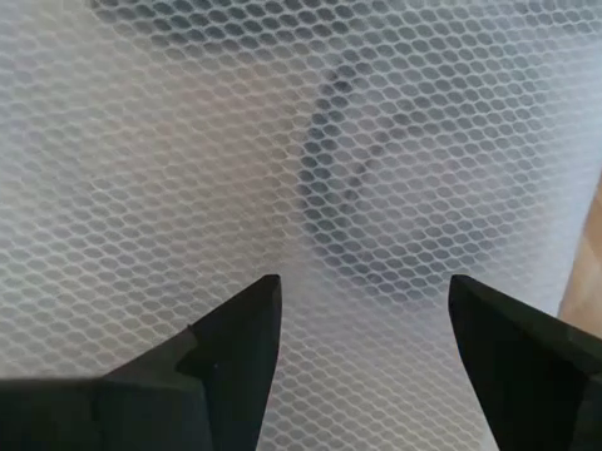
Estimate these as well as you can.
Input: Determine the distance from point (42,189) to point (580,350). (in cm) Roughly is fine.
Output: Looks like 13 centimeters.
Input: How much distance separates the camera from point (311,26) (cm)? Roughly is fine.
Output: The camera is 11 centimeters from point (311,26).
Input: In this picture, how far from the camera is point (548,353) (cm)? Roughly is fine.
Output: Depth: 6 centimeters.
